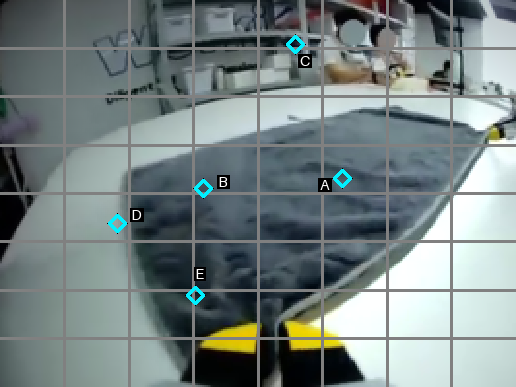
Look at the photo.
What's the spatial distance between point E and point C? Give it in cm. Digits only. 343.0
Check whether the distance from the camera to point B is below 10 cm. Nope
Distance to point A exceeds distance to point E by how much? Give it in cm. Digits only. 10.2
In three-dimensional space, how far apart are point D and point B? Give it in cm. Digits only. 11.0
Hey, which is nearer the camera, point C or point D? point D
